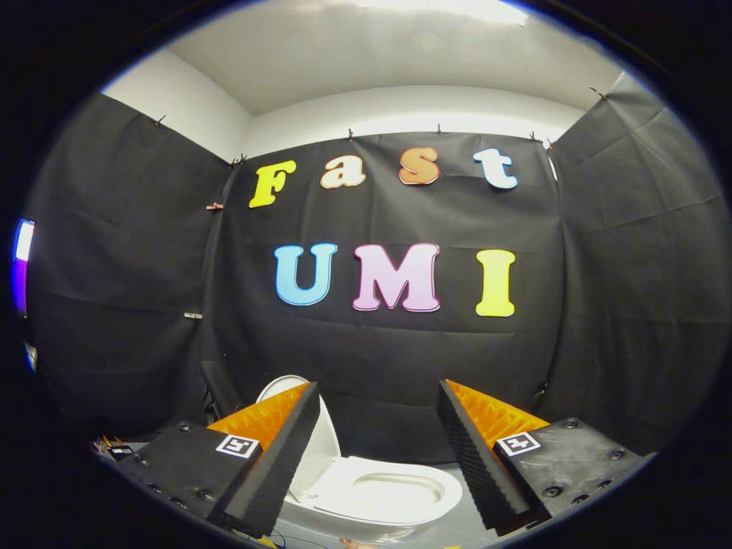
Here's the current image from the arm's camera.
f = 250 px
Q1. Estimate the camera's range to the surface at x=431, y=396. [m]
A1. 0.827

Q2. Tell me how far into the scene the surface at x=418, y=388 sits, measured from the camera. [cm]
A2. 84.8

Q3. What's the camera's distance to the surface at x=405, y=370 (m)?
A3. 0.877

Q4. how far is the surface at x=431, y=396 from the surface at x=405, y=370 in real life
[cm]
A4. 16.3

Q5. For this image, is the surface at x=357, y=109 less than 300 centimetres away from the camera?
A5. Yes.

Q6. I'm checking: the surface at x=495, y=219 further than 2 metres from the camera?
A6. No.

